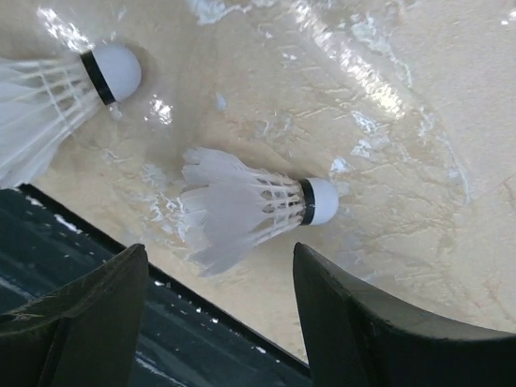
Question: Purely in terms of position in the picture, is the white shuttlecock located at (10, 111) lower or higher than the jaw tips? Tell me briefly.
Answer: The white shuttlecock located at (10, 111) is higher in the picture.

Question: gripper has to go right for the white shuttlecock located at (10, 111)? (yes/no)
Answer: no

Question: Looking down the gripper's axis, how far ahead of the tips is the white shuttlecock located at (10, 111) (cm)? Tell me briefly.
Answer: About 4.9 cm.

